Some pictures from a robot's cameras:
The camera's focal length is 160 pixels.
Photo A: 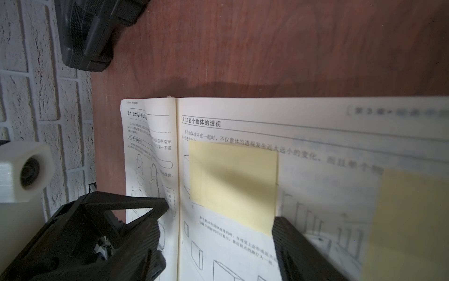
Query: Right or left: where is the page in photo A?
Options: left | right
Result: right
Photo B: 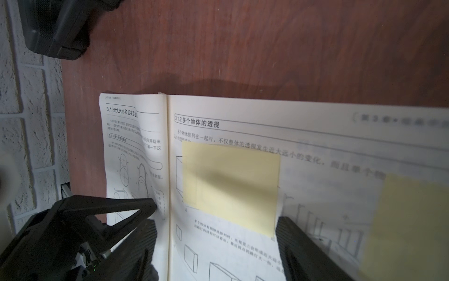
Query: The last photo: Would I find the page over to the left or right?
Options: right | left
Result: left
